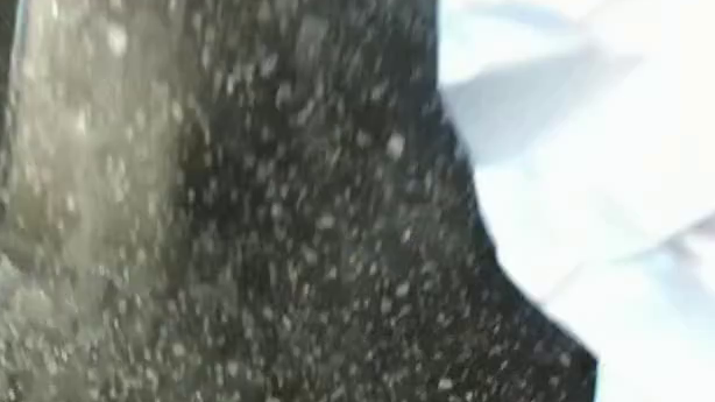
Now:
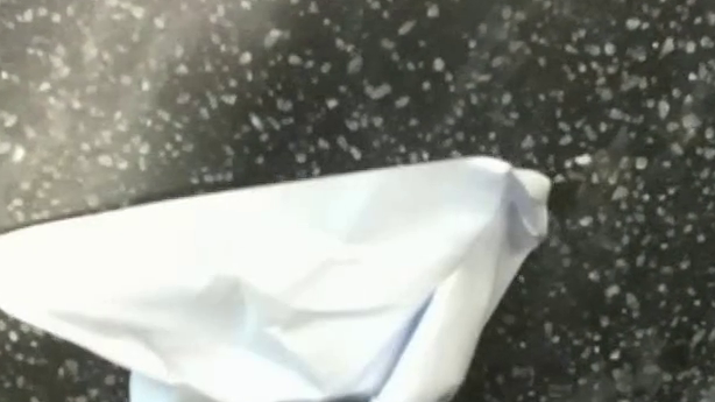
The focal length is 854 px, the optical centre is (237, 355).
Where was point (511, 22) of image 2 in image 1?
out of view
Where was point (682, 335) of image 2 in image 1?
out of view
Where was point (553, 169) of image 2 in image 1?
out of view
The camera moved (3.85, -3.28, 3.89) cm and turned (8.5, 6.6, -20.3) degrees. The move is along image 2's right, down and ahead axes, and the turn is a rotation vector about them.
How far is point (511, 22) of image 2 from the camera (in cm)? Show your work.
In image 1: out of view, so can't triangulate
Depth by eye ~ 15.5 cm
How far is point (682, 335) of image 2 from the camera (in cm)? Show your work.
In image 1: out of view, so can't triangulate
Depth by eye ~ 17.2 cm
